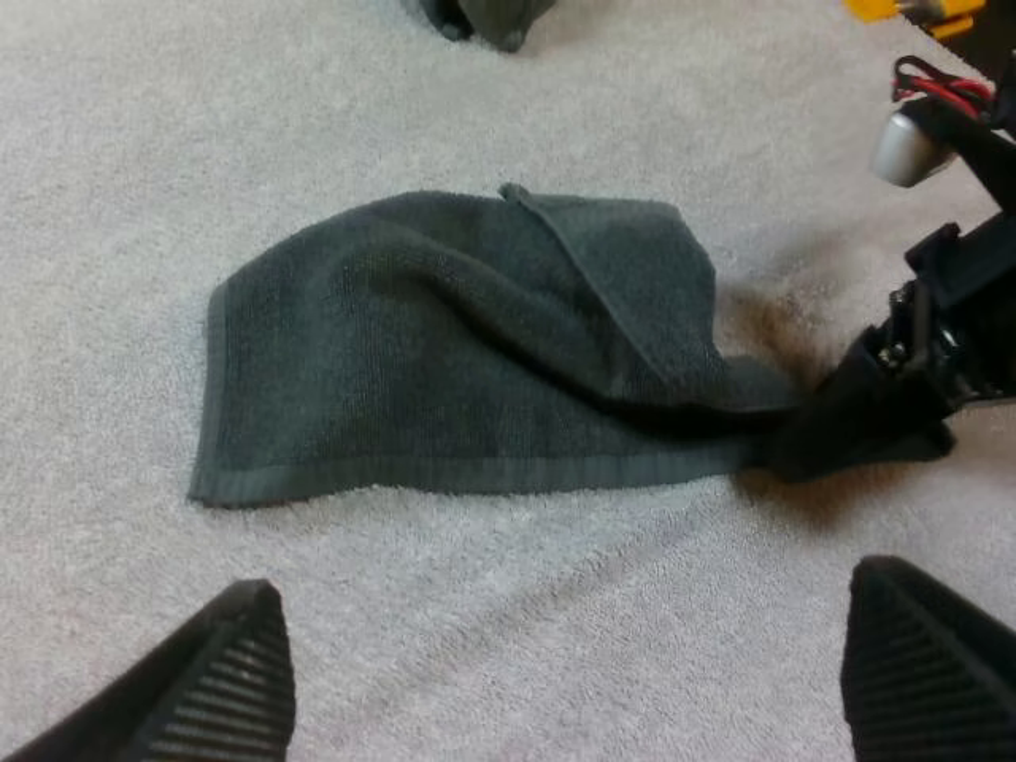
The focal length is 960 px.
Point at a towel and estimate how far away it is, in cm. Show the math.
Location: (438, 342)
Edge pixels: (208, 353), (711, 330)
Size in pixels = √((711 − 208)² + (353 − 330)²) = 504 px
True size ≈ 22.9 cm
Depth = focal length × true size / size in pixels = 960 × 22.9 / 504 = 43.6 cm
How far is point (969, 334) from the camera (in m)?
0.332
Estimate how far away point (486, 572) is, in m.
0.397
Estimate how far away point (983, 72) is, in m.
0.699
